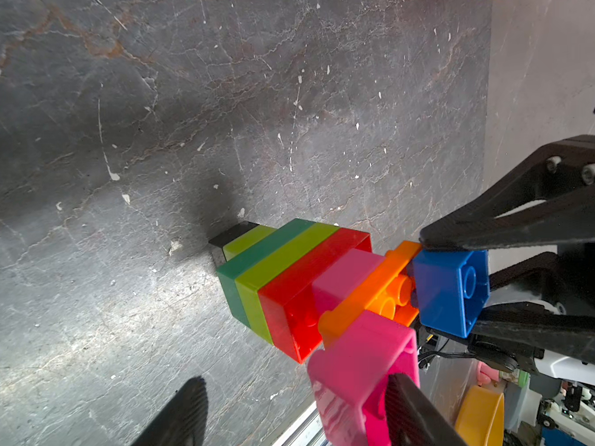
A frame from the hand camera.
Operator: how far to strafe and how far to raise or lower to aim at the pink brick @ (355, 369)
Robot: Right by 17 mm; up by 17 mm.
